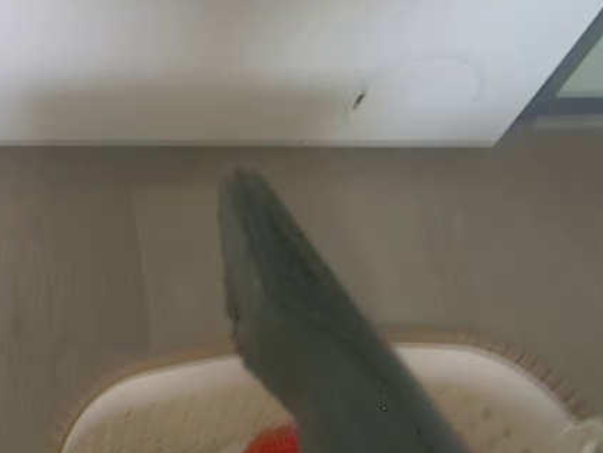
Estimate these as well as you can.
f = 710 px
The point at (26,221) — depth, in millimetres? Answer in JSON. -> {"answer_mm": 547}
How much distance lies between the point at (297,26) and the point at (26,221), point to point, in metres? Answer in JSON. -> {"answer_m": 0.264}
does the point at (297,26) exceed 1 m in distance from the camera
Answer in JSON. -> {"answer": false}
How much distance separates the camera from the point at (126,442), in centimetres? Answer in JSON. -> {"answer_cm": 40.2}
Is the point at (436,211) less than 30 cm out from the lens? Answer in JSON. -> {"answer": false}
